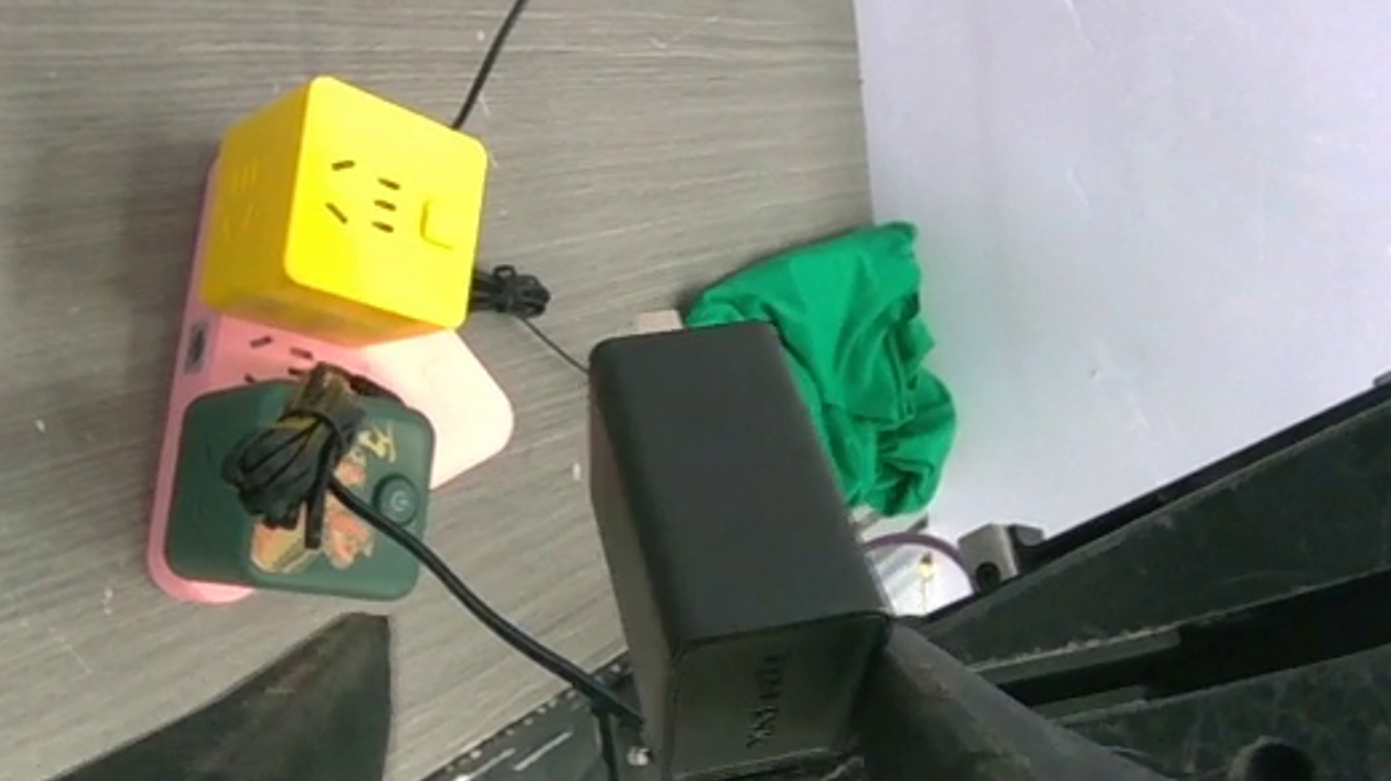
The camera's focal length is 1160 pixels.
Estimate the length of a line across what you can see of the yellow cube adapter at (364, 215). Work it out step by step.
True span ~ 8.3 cm
Opposite edges: (212, 187), (477, 236)
Apparent span = sqrt((477 - 212)**2 + (236 - 187)**2) = 269 px
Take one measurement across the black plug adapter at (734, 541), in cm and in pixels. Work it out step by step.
True span ~ 5.7 cm
Opposite edges: (686, 334), (787, 763)
Apparent span = sqrt((787 - 686)**2 + (763 - 334)**2) = 441 px
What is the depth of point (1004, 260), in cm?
77.4
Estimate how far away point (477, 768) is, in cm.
49.3
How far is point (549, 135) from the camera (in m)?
0.521
